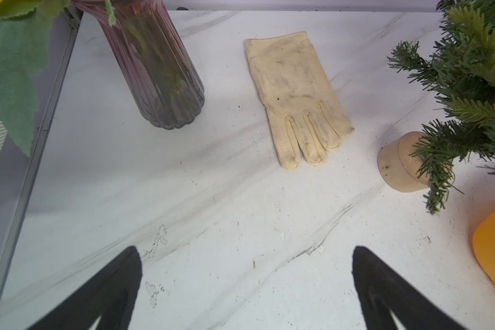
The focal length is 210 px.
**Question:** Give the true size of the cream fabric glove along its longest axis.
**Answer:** 0.247 m.

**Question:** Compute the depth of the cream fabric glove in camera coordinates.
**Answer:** 0.355 m.

